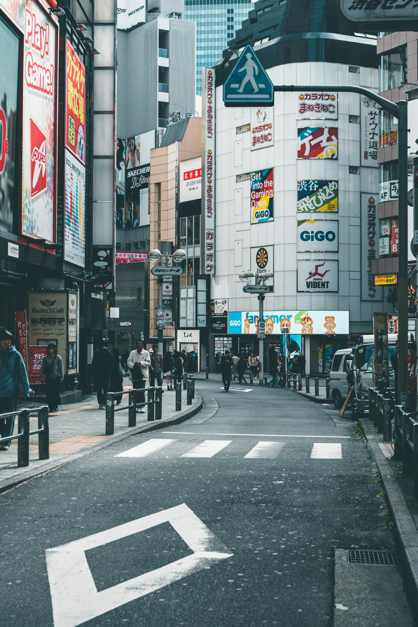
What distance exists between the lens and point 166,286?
26984 millimetres

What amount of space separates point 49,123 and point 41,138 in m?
1.20

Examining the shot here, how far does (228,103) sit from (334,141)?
50.3 metres

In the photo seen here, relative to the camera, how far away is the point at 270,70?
6140cm

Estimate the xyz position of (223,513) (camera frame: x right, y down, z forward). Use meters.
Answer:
(0.14, 1.99, 8.55)

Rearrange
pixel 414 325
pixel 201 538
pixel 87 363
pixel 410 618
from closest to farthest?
pixel 410 618
pixel 201 538
pixel 414 325
pixel 87 363

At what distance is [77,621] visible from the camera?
212 inches

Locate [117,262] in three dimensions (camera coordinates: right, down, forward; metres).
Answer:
(-4.25, -2.35, 39.62)

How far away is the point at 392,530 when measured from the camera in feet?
25.2

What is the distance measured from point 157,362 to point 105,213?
10.7 meters

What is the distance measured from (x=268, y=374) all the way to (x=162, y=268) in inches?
1056

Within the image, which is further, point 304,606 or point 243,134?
point 243,134

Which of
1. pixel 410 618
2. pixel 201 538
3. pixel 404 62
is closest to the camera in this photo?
pixel 410 618

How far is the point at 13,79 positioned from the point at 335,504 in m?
15.8

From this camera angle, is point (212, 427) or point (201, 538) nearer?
point (201, 538)

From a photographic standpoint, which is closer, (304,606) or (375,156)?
(304,606)

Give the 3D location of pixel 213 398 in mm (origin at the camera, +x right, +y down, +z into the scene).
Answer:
(170, 3192, 32385)

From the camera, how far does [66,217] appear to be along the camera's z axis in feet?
87.6

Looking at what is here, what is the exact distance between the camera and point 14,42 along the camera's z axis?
21.6 metres

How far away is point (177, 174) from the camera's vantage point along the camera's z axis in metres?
77.1

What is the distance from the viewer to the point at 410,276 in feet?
47.9

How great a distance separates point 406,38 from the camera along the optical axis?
48.9 meters

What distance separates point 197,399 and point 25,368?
12399 millimetres
